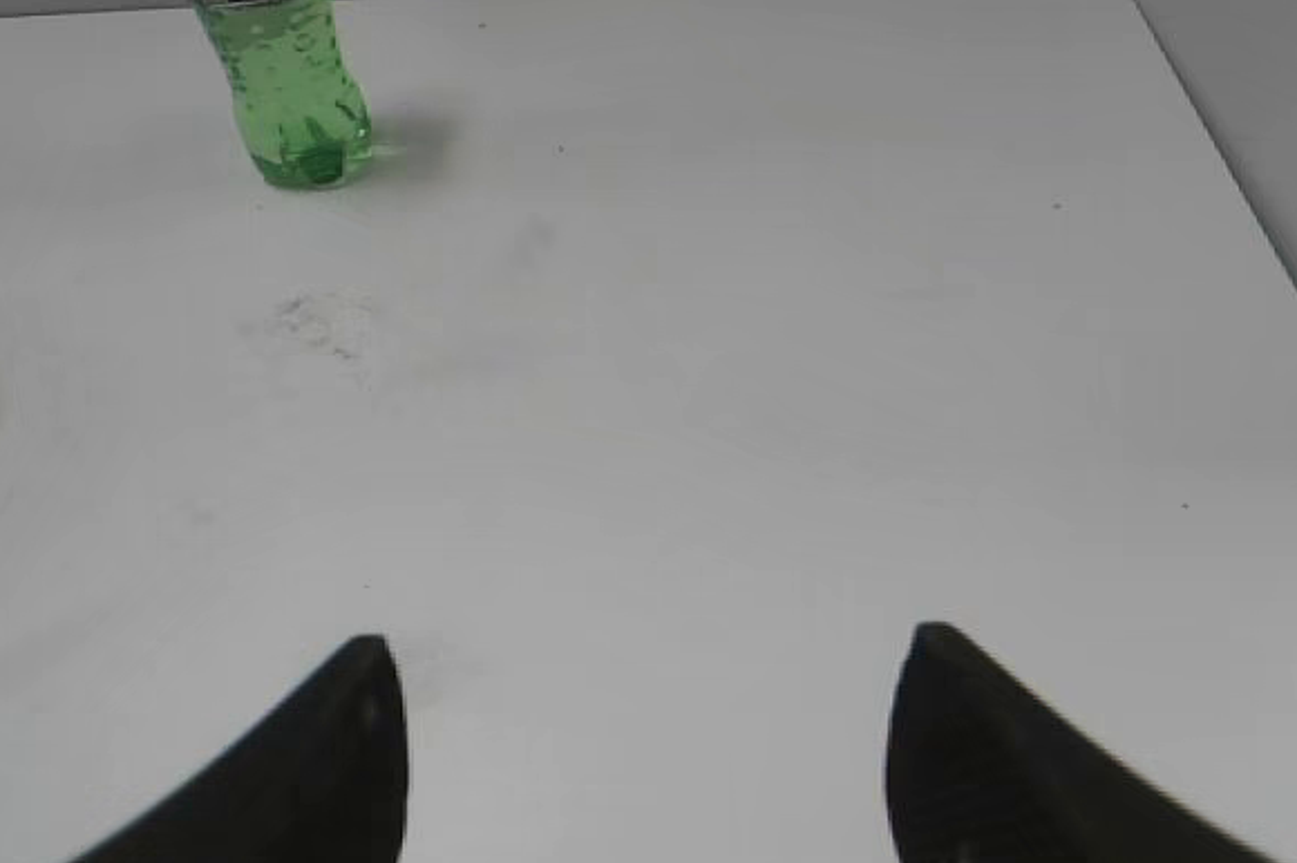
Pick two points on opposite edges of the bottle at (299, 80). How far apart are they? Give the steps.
Real size ≈ 5.1 cm
Endpoints: (234, 102), (342, 66)
Size in the image = √((342 − 234)² + (102 − 66)²) = 114 px
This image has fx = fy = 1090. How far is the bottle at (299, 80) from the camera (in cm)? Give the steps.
Distance = focal length × real size / size in the image = 1090 × 5.1 / 114 = 48.8 cm
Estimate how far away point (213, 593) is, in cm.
39.5
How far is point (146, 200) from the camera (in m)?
0.529
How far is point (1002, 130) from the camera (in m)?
0.544
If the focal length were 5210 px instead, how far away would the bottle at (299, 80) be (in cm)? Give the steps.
Distance = focal length × real size / size in the image = 5210 × 5.1 / 114 = 233.1 cm
